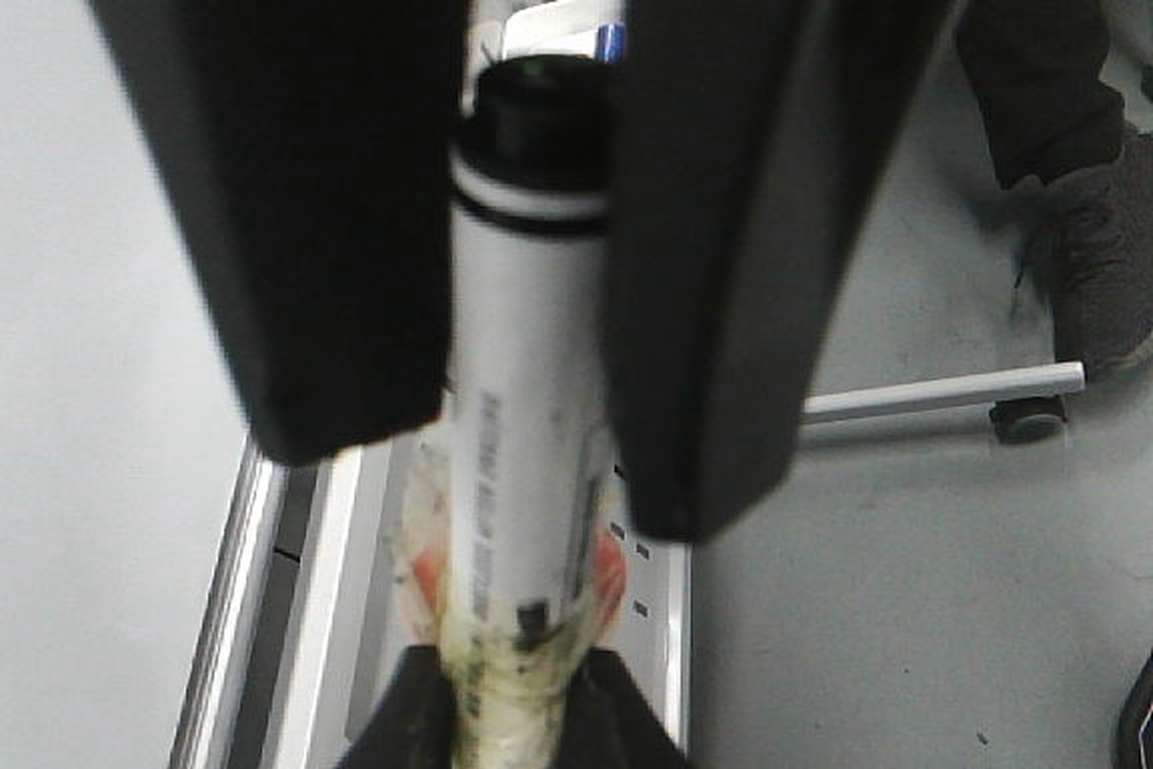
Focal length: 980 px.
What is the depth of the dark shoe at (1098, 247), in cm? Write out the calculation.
Physical span ≈ 19.9 cm
Edge pixels: (1098, 167), (1098, 379)
Apparent span = 379 − 167 = 212 px
Distance = focal length × physical span / apparent span = 980 × 19.9 / 212 = 92.0 cm
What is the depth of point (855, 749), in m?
0.957
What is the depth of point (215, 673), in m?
0.303
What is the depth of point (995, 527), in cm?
97.9
